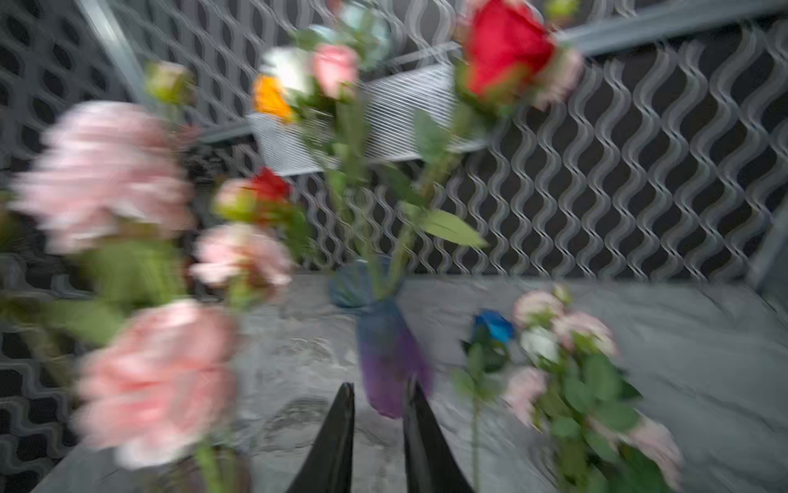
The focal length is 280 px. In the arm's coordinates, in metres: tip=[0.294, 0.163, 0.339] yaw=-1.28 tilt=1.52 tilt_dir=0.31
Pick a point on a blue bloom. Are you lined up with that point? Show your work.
Blue bloom: pixel (491, 319)
Spot straight below the gripper: below the picture
Error right in the picture ~ 0.118 m
Error up in the picture ~ 0.291 m
Picture right, in the arm's axes = (cos(yaw), sin(yaw)) = (cos(-1.28), sin(-1.28)) = (0.287, -0.958)
Picture up, in the arm's axes = (-sin(yaw), cos(yaw)) = (0.958, 0.287)
Move = error right * picture right + error up * picture up = 0.118 * (0.287, -0.958) + 0.291 * (0.958, 0.287) = (0.313, -0.030) m
Target = tip + move = (0.294, 0.163) + (0.313, -0.030) = (0.607, 0.133) m
Distance to move = sqrt(0.313**2 + (-0.030)**2) = 0.314 m
Lined up (within 0.02 m)? 0.314 >= 0.02, so no
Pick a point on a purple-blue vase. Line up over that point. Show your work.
Purple-blue vase: pixel (392, 360)
Spot straight below the gripper: below the picture
Error right in the picture ~ -0.044 m
Error up in the picture ~ 0.204 m
Picture right, in the arm's axes = (cos(yaw), sin(yaw)) = (cos(-1.28), sin(-1.28)) = (0.287, -0.958)
Picture up, in the arm's axes = (-sin(yaw), cos(yaw)) = (0.958, 0.287)
Move = error right * picture right + error up * picture up = -0.044 * (0.287, -0.958) + 0.204 * (0.958, 0.287) = (0.183, 0.101) m
Target = tip + move = (0.294, 0.163) + (0.183, 0.101) = (0.477, 0.264) m
Distance to move = sqrt(0.183**2 + 0.101**2) = 0.209 m
Already lined up (within 0.02 m)? 0.209 >= 0.02, so no
